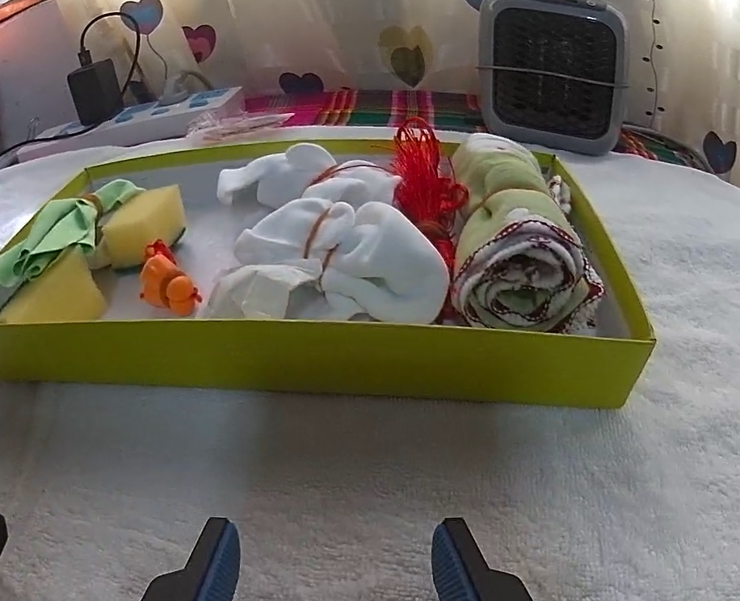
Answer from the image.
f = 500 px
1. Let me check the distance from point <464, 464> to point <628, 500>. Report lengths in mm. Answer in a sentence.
Measured in 3D, the distance from point <464, 464> to point <628, 500> is 56 millimeters.
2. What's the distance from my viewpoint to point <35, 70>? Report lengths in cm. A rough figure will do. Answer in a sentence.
Relative to the camera, point <35, 70> sits at a depth of 49 centimeters.
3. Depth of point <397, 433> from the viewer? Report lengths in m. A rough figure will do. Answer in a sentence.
The range from the camera to point <397, 433> is 0.16 meters.
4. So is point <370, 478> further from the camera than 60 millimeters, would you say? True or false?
true
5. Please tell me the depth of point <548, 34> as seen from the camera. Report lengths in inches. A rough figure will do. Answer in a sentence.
In camera coordinates, point <548, 34> has a depth of 13 inches.
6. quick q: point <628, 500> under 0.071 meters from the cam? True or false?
false
